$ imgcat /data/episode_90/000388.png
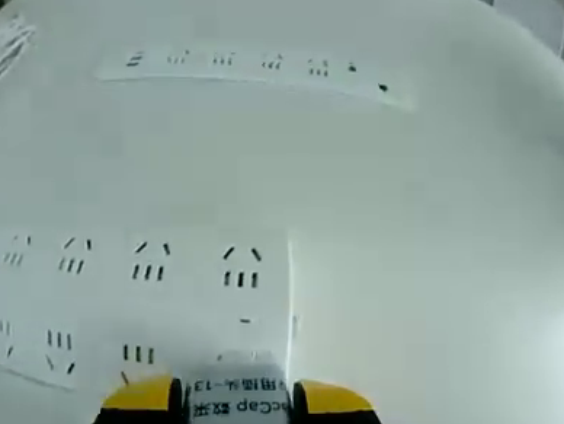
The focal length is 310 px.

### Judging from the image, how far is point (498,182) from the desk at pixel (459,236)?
9.3 centimeters.

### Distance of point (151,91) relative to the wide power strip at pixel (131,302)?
17.7 centimeters.

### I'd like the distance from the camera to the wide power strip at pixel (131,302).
12.3 centimeters.

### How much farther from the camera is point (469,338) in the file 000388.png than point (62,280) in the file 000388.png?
5.0 centimeters.

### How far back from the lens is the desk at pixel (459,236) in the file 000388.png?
20.2 centimeters.

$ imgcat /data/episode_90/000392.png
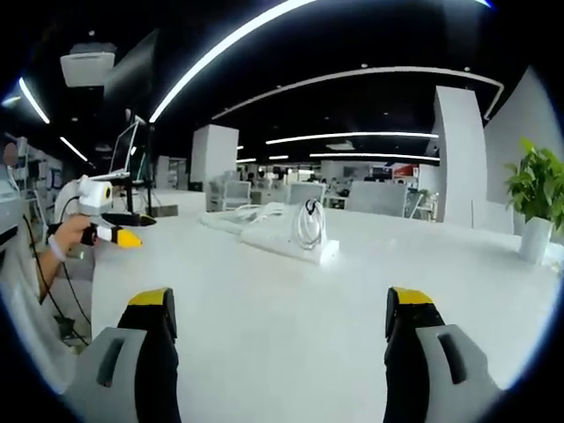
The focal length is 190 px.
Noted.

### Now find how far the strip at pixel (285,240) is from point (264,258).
5.4 centimeters.

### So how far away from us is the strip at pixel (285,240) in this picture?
35.6 centimeters.

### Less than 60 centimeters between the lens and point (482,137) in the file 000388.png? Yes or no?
Yes.

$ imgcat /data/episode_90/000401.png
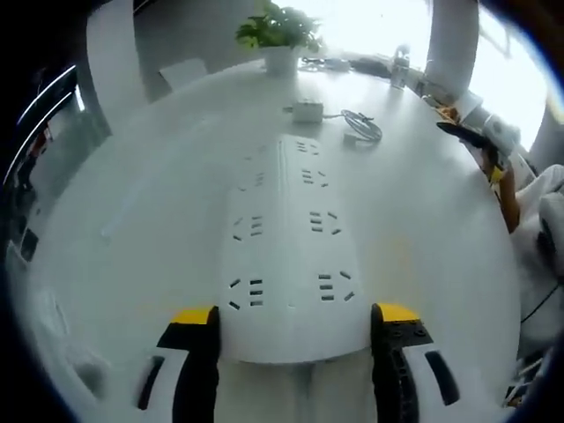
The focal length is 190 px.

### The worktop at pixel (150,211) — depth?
17.3 centimeters.

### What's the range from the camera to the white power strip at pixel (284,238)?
11.2 centimeters.

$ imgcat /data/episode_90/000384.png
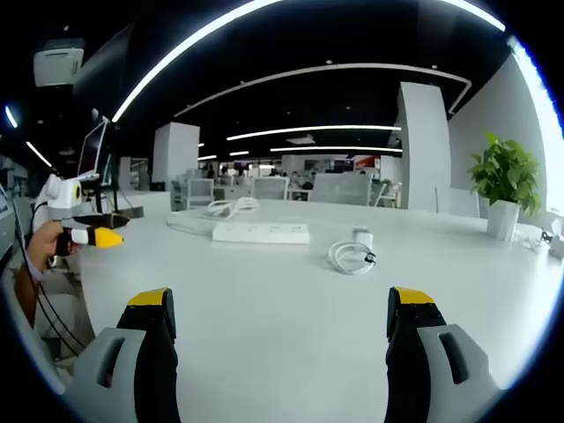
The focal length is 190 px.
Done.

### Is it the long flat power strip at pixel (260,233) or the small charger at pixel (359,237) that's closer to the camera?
The small charger.

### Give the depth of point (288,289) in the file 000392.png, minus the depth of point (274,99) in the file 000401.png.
-11.1 centimeters.

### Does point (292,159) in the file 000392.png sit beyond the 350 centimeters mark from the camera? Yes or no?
Yes.

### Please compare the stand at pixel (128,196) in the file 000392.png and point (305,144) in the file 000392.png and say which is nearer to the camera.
The stand at pixel (128,196) in the file 000392.png.

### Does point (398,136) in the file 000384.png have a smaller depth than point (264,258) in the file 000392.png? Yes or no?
No.

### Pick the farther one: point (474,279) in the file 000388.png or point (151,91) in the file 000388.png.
Point (151,91) in the file 000388.png.

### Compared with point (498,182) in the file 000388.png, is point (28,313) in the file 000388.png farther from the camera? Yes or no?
No.

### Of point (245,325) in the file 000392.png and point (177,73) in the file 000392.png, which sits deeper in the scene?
Point (177,73) in the file 000392.png.

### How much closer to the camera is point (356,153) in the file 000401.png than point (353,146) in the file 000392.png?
418.6 centimeters.

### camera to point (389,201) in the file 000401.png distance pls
17.7 centimeters.

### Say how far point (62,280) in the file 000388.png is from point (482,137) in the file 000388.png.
36.1 centimeters.

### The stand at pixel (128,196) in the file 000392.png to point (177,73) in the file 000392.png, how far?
288.7 centimeters.

